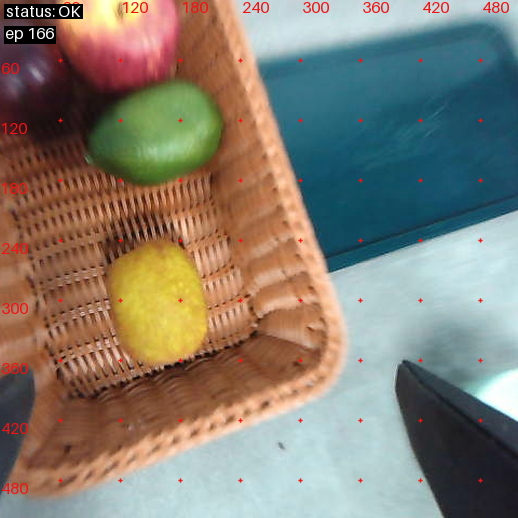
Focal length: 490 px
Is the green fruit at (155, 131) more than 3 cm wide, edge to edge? Yep
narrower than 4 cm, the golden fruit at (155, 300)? Nope
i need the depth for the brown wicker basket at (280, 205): Approximately 28.4 cm
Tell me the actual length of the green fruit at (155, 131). Approximately 8.1 cm
